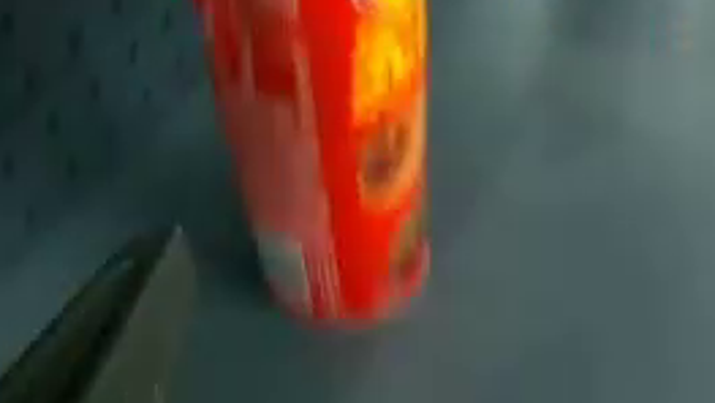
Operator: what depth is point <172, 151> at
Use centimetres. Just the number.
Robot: 43.0
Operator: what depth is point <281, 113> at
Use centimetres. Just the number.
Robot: 27.5
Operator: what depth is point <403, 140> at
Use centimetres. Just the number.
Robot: 29.4
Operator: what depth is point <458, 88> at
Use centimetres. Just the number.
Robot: 44.4
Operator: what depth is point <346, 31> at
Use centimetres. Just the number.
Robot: 25.2
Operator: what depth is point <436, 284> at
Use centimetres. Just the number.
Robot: 36.3
